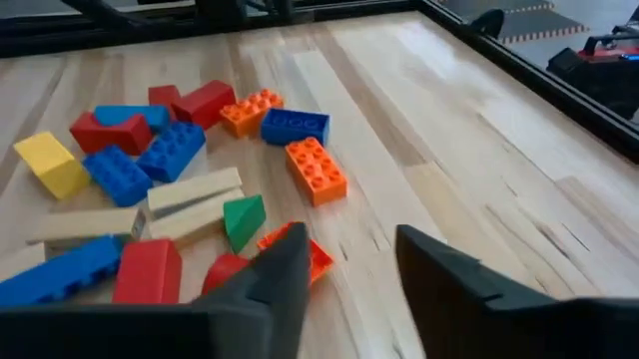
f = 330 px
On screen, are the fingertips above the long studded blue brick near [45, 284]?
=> yes
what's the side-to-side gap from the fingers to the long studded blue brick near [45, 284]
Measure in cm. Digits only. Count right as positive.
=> -18.2
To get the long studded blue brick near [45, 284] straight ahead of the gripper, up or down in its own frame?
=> down
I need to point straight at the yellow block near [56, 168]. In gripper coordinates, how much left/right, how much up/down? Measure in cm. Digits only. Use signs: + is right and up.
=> (-23.6, -2.8)
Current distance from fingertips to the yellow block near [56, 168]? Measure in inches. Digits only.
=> 11.3
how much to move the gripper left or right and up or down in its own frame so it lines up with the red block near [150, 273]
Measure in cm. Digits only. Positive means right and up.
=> (-12.0, -7.0)
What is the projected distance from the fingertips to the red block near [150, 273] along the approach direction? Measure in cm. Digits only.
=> 7.4
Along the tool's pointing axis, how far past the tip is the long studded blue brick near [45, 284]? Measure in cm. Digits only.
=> 6.7
